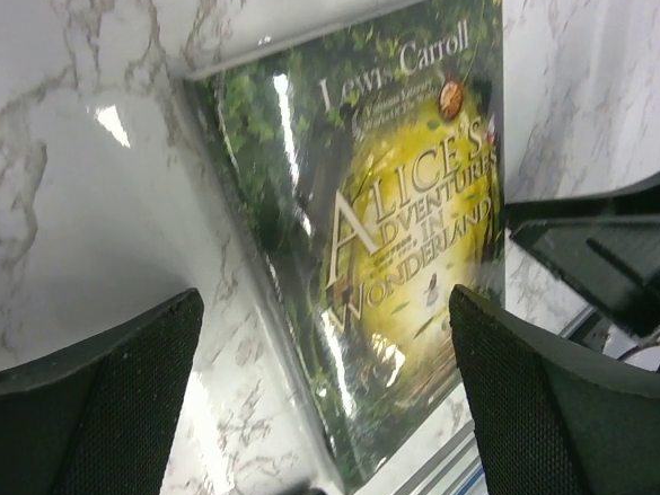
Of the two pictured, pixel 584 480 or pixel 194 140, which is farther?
pixel 194 140

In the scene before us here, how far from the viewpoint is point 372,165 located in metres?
0.167

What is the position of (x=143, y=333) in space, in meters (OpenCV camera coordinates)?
(-0.045, 0.021, 0.105)

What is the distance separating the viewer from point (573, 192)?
0.350m

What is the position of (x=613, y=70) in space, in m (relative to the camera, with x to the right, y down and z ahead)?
(0.216, -0.135, 0.334)

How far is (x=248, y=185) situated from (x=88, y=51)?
0.177 ft

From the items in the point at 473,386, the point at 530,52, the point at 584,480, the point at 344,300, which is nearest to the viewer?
the point at 584,480

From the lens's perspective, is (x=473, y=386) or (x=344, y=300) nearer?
(x=473, y=386)

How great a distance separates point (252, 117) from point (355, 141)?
4.4 centimetres

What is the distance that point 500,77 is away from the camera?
206 mm

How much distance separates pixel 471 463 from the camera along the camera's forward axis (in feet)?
1.202

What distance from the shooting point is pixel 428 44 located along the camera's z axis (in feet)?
0.553

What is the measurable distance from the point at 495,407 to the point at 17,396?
0.097 metres

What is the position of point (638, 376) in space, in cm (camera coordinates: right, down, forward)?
(5.3, 2.2, 7.6)

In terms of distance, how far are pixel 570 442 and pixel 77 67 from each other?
0.442 feet

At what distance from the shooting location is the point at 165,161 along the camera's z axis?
0.429ft

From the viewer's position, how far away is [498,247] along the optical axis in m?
0.255

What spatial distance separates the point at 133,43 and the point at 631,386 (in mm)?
133

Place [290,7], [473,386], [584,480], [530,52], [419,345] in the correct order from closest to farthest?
[584,480] < [473,386] < [290,7] < [419,345] < [530,52]

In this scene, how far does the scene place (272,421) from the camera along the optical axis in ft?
0.638

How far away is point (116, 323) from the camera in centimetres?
13.5

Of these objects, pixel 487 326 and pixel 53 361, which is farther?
pixel 487 326

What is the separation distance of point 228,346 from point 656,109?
47.9 cm
